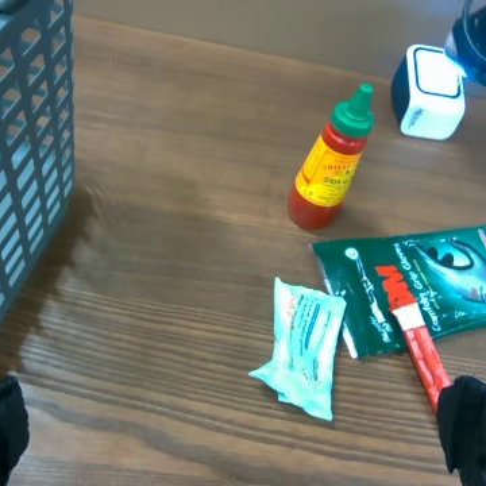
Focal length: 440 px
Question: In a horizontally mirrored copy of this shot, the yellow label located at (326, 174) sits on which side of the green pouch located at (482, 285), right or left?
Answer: Right.

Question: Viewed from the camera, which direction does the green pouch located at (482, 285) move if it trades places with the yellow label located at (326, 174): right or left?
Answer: Left.

